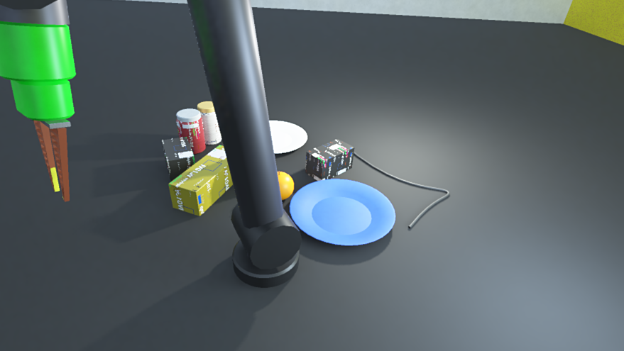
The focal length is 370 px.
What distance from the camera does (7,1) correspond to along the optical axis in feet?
1.182

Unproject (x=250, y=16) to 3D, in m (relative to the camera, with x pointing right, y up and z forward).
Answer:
(-0.078, 0.203, 0.470)

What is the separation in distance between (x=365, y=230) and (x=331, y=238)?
0.298 feet

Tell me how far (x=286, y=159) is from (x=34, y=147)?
0.745 m

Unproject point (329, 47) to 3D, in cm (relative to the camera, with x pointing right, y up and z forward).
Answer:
(10.3, 78.0, 224.2)

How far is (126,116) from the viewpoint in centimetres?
129.7

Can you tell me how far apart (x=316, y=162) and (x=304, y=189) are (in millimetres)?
91

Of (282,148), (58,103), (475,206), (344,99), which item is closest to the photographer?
(58,103)

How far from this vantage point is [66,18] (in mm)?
415

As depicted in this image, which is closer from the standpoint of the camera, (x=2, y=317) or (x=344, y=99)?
(x=2, y=317)

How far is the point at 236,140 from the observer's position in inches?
21.38

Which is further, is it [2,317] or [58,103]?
[2,317]

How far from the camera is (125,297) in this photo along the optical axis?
2.196 ft

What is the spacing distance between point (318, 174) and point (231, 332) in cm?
49.2

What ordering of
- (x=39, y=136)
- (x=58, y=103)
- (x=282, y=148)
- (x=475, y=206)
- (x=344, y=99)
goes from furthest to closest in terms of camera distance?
1. (x=344, y=99)
2. (x=282, y=148)
3. (x=475, y=206)
4. (x=39, y=136)
5. (x=58, y=103)

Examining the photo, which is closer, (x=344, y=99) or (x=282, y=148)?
(x=282, y=148)

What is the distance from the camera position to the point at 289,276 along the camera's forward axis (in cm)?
71.3

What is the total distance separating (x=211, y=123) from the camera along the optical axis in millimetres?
1112

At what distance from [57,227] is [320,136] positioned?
771 mm

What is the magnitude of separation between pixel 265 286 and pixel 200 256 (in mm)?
162

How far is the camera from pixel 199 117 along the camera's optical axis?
1.063 m

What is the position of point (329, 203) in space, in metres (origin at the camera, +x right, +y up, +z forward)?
(0.043, -0.071, 0.927)

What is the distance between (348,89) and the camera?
64.42 inches
